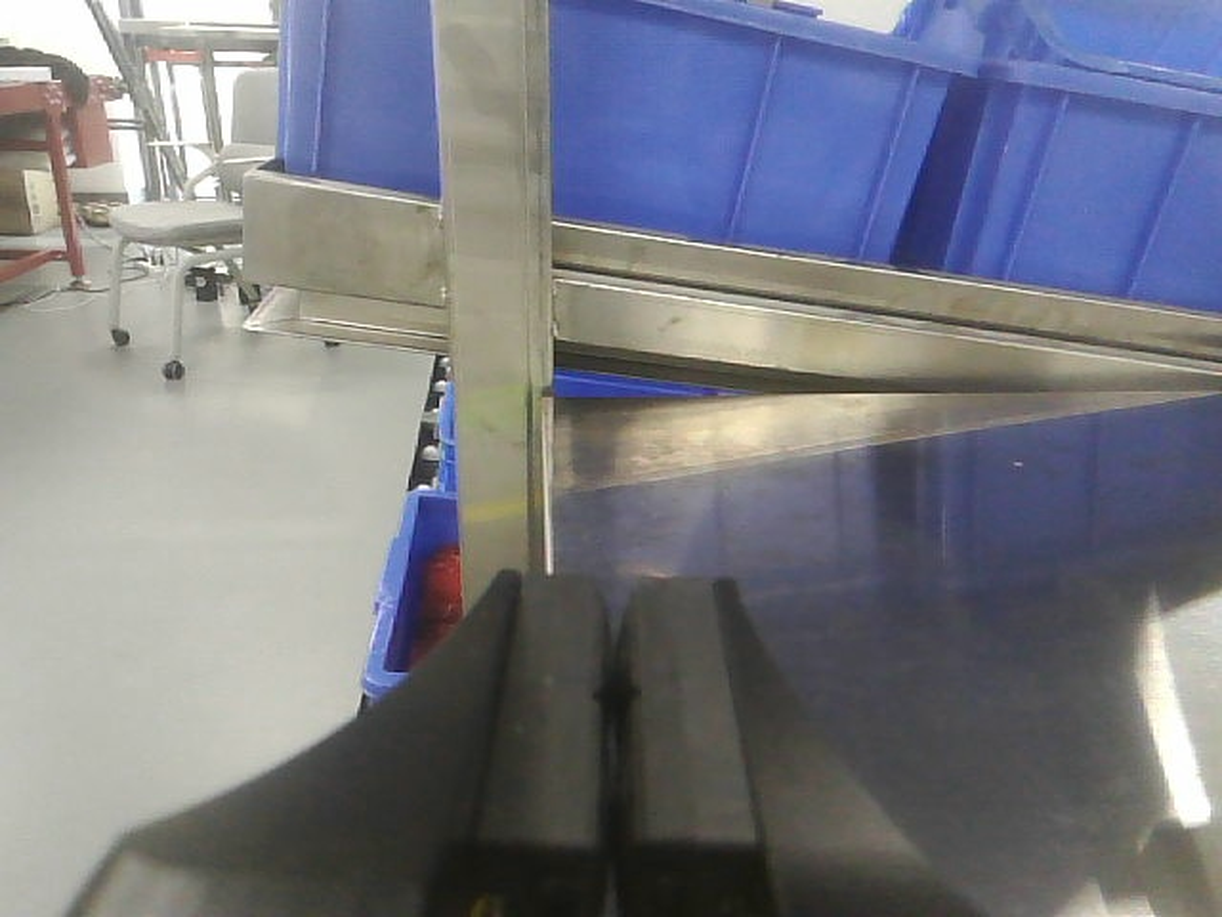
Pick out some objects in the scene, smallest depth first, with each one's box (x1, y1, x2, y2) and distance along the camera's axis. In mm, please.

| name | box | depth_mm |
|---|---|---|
| blue plastic bin | [281, 0, 974, 262] | 646 |
| blue plastic bin | [897, 63, 1222, 311] | 664 |
| blue plastic bin | [363, 491, 458, 701] | 949 |

